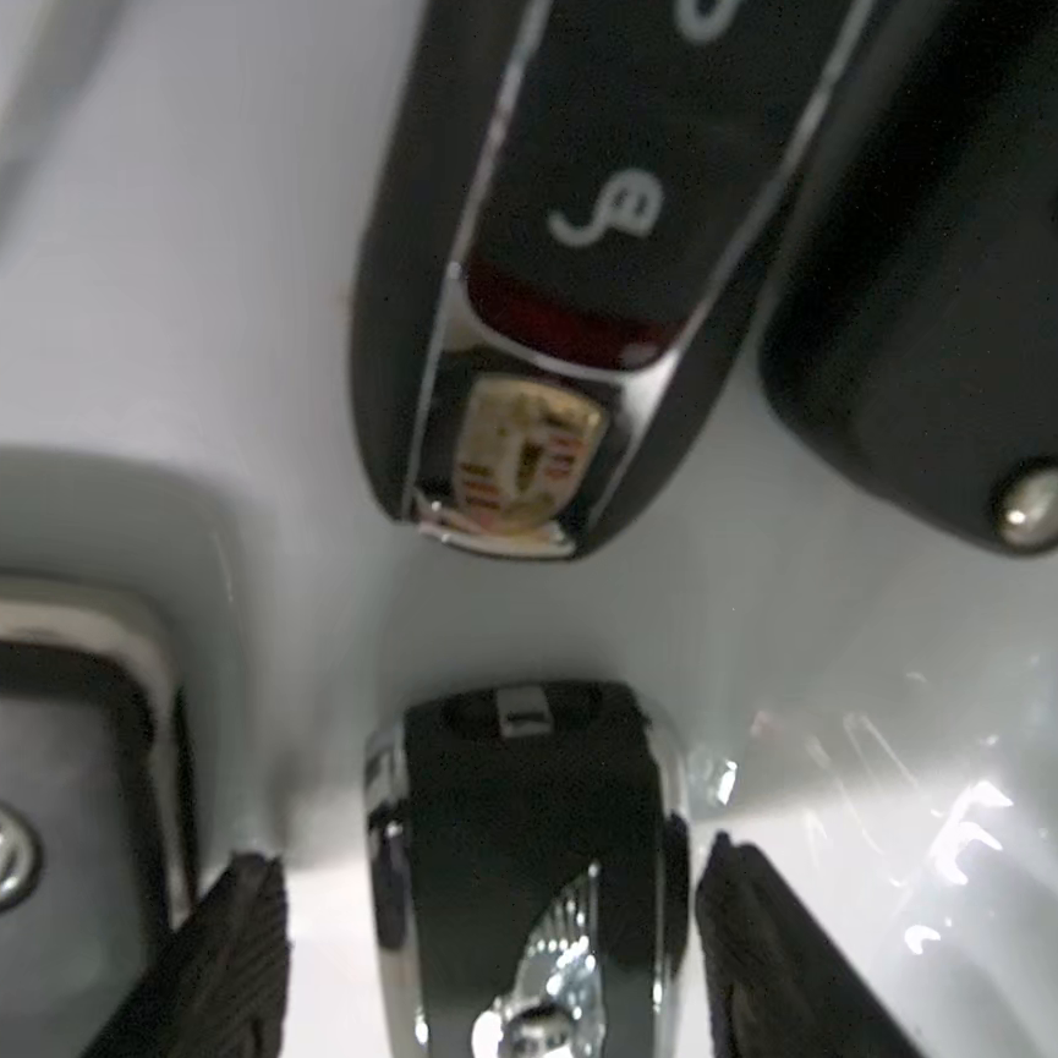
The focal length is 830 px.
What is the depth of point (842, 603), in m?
0.094
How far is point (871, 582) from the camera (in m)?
0.092
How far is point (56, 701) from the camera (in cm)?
7.3
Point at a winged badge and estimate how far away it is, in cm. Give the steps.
Location: (563, 1006)
Edge pixels: (493, 1001), (602, 1001)
Size in the image = 602 - 493 = 109 px
Actual size: about 1.2 cm
Distance = focal length * actual size / size in the image = 830 * 1.2 / 109 = 9.1 cm
